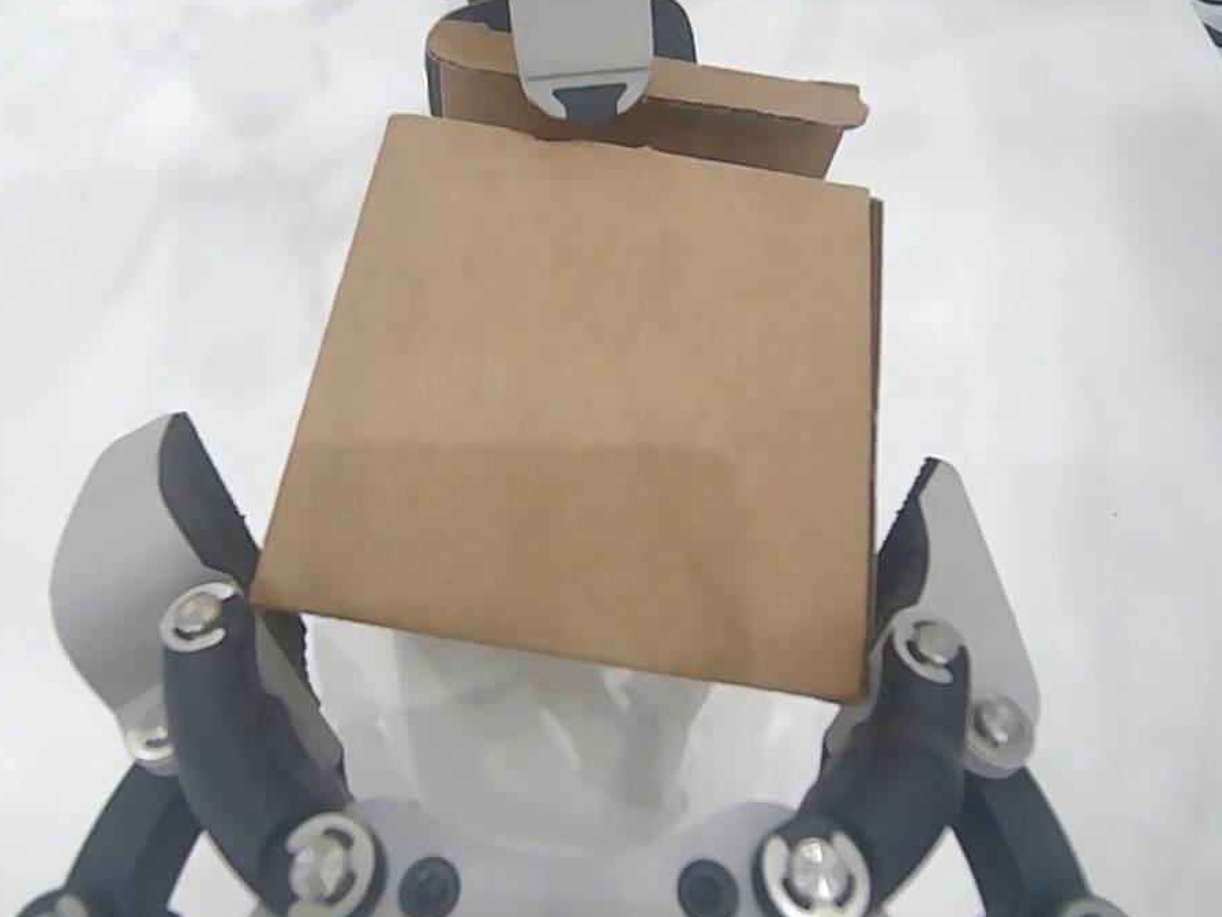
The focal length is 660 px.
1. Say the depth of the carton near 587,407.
94mm
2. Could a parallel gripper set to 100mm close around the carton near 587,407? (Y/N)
Y
